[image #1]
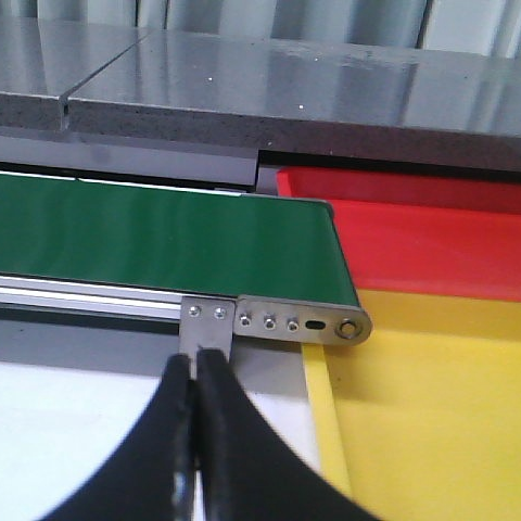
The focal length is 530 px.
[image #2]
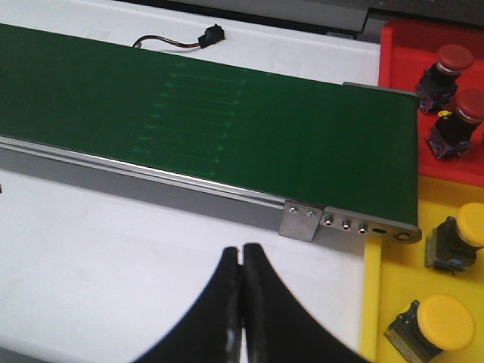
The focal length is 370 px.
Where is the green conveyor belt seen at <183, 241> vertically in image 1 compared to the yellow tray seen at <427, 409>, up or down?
up

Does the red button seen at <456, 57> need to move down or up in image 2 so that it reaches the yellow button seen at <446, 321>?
down

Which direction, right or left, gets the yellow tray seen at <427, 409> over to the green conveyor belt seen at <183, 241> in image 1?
left

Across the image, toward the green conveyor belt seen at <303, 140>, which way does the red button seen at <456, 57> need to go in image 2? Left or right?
left

